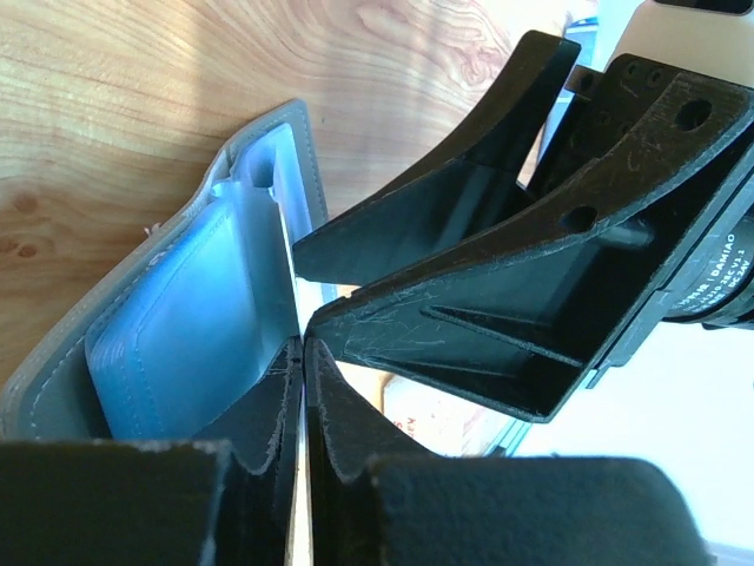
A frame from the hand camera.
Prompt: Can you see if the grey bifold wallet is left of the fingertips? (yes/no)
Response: Yes.

